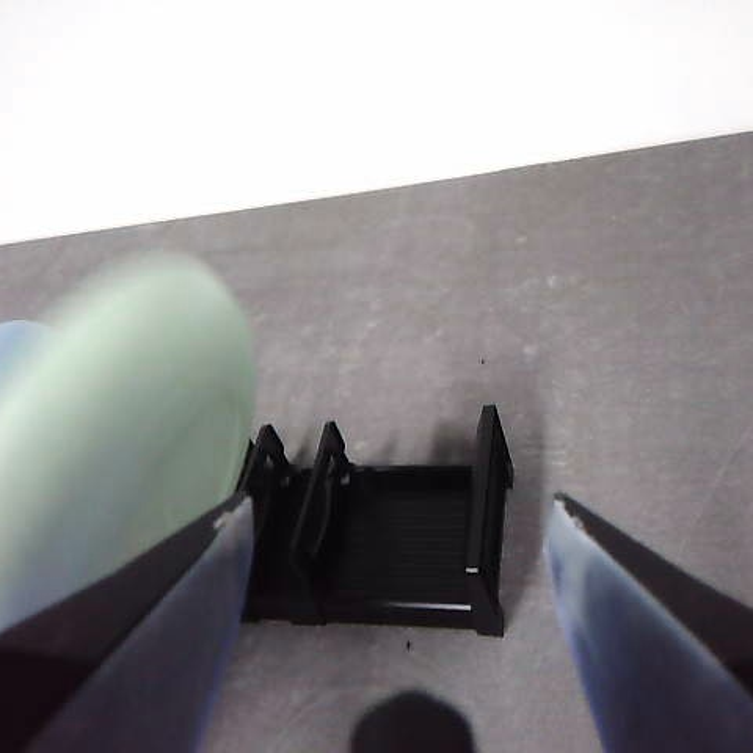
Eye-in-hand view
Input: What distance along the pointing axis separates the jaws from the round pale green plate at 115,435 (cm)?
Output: 15.2
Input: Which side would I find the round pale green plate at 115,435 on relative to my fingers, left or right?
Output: left
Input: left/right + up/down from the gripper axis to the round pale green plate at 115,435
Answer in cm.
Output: 11.9 to the left; 5.9 down
